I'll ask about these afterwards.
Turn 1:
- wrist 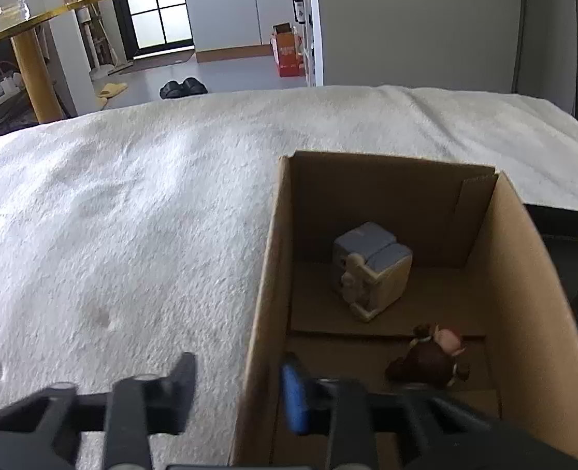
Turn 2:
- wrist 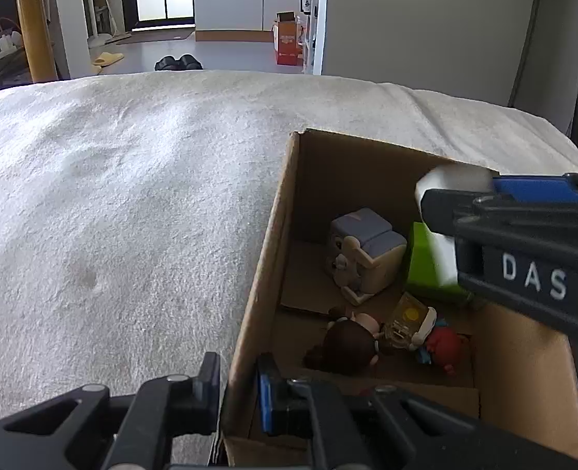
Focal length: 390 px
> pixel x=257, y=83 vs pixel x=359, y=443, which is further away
pixel x=257, y=83
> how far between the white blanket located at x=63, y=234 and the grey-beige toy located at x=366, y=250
24.0 centimetres
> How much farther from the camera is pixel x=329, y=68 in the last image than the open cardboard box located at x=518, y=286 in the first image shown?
124.5 centimetres
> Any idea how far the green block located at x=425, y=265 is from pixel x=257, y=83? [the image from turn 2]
46.5 centimetres
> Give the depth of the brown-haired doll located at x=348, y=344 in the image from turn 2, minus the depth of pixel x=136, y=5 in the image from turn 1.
-230.9 centimetres
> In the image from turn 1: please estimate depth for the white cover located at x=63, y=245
33.4 centimetres
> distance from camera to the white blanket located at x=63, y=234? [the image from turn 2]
28.3 centimetres
